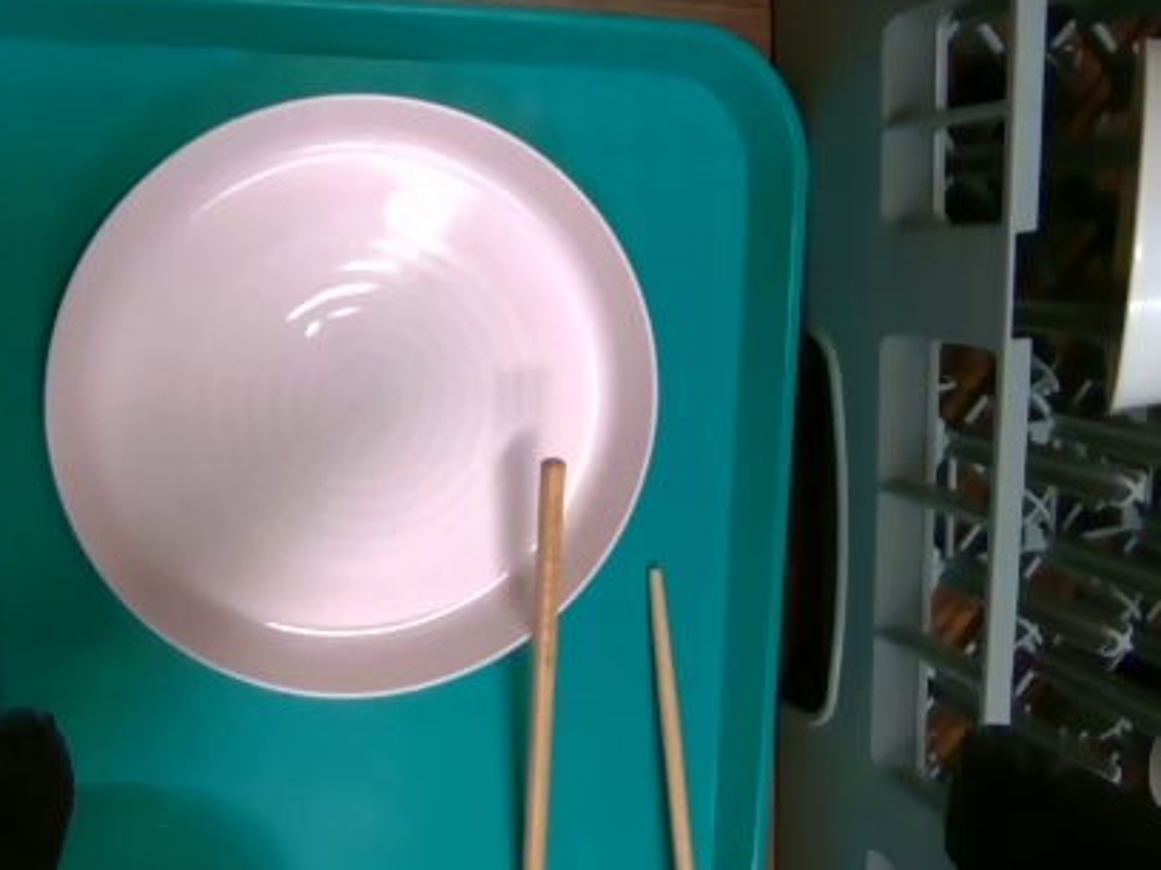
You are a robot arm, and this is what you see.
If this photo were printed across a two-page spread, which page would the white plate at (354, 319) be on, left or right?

left

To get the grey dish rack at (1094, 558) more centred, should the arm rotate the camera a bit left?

no

